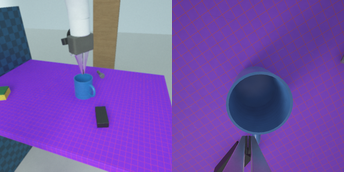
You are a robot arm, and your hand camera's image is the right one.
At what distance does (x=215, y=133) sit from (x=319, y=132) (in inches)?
8.24

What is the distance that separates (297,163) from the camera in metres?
0.265

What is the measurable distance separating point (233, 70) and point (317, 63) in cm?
14.9

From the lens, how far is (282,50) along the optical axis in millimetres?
206

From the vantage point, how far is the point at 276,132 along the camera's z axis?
242mm

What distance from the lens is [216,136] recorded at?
0.232 metres

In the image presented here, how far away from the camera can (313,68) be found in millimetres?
219

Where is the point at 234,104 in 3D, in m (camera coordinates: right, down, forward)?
(-0.034, 0.028, 0.174)

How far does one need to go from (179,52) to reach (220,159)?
224 millimetres

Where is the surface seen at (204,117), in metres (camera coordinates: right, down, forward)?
(-0.102, 0.060, 0.220)

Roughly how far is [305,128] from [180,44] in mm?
276

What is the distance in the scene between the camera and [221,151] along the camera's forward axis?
241 millimetres

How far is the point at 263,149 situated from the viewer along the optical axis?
24.9cm

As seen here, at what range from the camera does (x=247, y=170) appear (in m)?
0.257

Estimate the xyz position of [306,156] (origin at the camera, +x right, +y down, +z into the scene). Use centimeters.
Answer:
(10.3, 15.2, 26.3)

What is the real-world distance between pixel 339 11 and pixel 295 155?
0.281m

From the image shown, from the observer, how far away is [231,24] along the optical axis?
18.9 centimetres

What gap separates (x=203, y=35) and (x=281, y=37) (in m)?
0.128
